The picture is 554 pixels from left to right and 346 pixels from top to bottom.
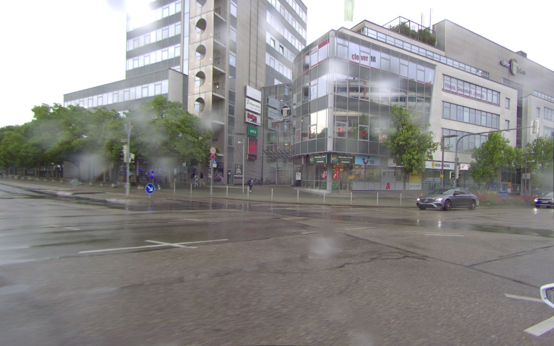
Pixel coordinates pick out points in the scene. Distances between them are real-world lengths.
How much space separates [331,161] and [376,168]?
7198 mm

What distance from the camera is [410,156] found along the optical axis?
27835 millimetres

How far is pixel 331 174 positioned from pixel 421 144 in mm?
9519

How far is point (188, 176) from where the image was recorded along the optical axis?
4345 centimetres

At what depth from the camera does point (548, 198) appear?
27.5 m

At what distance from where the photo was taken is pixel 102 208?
39.4 feet

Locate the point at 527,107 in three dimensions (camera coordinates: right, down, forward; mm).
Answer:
(45050, -11756, 51451)

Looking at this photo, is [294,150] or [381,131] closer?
[381,131]

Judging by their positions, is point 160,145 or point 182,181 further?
point 182,181

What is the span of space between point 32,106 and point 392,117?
56.6 metres

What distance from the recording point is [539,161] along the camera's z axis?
4570 centimetres

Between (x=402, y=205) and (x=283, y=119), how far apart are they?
2833cm

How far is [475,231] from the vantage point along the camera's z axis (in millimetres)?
8423

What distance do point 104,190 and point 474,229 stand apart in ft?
77.1

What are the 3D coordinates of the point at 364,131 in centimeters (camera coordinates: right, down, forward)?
(936, -462, 3118)

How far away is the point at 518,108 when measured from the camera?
175 feet

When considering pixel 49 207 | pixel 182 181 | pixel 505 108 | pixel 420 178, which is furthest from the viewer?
pixel 505 108

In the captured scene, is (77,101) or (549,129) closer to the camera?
(77,101)

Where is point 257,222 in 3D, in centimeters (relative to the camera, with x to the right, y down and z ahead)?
(-370, 778, 4813)

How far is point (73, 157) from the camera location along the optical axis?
47.0 metres

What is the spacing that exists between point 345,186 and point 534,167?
3612 centimetres

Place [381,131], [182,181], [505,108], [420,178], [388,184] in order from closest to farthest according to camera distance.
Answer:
[381,131], [388,184], [420,178], [182,181], [505,108]

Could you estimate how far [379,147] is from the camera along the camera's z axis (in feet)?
106
